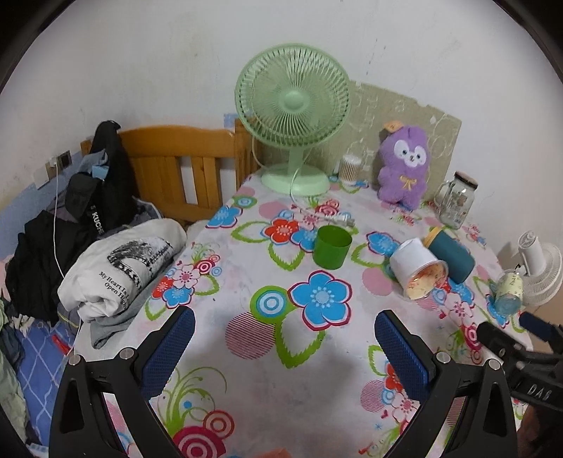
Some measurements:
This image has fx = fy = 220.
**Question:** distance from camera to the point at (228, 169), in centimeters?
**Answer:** That's 64.2 centimeters.

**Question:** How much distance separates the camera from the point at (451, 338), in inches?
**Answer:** About 8.6 inches from the camera.

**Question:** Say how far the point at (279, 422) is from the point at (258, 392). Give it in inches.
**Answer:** Straight line: 1.5 inches.

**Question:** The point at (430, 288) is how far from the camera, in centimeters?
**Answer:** Roughly 27.0 centimeters from the viewpoint.

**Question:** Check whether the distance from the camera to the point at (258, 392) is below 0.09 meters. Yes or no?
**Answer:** no

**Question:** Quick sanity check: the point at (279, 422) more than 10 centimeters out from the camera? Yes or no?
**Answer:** yes

